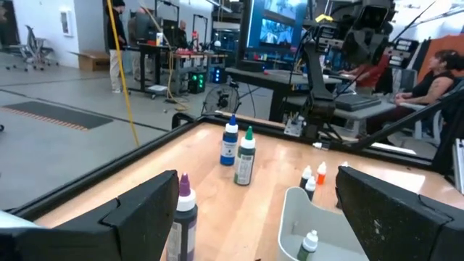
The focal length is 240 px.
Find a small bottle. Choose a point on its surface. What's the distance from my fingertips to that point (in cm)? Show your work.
Where the fingertips would meet: pixel (255, 173), depth ≈ 11.0 cm
Small bottle: pixel (230, 131), depth ≈ 49.8 cm
Ahead = object depth − fingertip depth = 49.8 − 11.0 = 38.8 cm
Right of the fingertips ≈ -1.6 cm
Down from the fingertips ≈ -2.2 cm
Total distance = √(ahead² + right² + down²) = √(38.8² + (-1.6)² + (-2.2)²) = 38.9 cm
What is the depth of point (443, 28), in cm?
323.4
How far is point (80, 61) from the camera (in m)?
4.663
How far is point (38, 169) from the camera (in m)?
1.635
